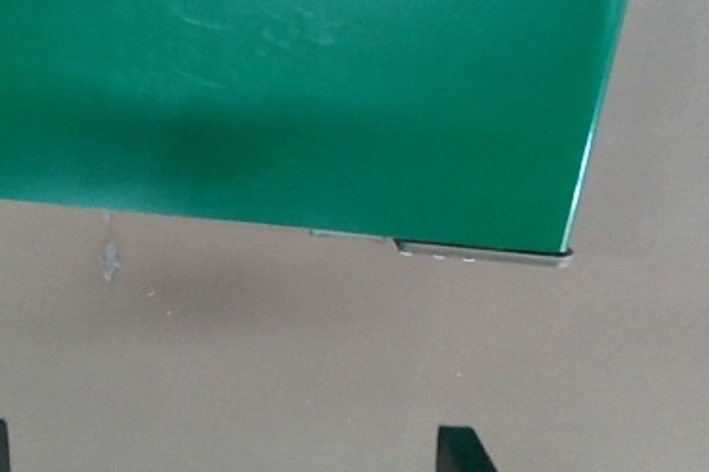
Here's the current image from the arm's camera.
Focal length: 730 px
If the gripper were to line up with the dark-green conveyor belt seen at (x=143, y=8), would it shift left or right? left
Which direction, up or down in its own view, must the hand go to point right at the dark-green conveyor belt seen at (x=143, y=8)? up
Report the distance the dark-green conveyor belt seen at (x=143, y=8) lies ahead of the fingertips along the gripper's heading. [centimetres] 13.2
